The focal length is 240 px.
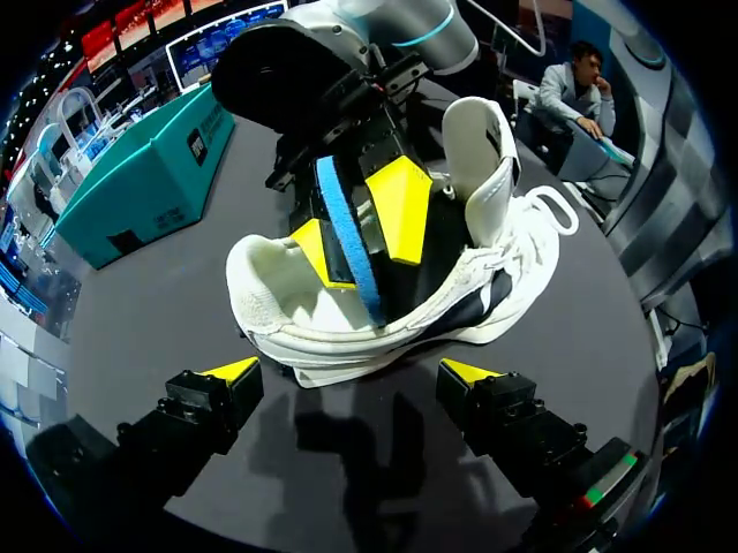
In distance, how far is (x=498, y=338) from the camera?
0.190 meters

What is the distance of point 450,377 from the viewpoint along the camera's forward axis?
8.8 centimetres

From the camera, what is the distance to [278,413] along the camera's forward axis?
168 mm

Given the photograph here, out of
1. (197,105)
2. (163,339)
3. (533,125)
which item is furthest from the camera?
(533,125)

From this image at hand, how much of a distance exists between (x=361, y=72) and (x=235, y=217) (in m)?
0.245

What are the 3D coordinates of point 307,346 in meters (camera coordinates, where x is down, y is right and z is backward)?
(0.034, -0.026, -0.112)

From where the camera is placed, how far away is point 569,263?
0.736ft

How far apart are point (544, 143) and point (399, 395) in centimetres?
164.4

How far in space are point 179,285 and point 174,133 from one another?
0.203m

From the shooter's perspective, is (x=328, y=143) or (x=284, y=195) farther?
(x=284, y=195)

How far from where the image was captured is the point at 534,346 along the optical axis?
182mm

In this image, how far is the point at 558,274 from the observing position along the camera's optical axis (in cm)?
21.8

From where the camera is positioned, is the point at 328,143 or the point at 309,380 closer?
the point at 328,143

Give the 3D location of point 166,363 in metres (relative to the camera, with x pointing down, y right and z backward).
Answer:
(0.093, -0.206, -0.185)

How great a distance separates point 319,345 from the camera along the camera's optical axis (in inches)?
4.46

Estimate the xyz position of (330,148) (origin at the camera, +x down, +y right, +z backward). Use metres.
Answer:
(-0.077, -0.019, -0.133)

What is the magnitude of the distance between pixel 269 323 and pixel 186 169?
29.4 cm

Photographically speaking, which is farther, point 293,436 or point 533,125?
point 533,125

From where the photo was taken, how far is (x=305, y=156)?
0.137 meters

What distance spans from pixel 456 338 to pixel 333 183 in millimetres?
156

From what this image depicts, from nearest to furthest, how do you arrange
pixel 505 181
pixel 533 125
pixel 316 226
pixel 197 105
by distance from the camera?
pixel 505 181
pixel 316 226
pixel 197 105
pixel 533 125

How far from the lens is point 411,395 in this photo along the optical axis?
0.173 metres

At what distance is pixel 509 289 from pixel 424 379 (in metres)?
0.096
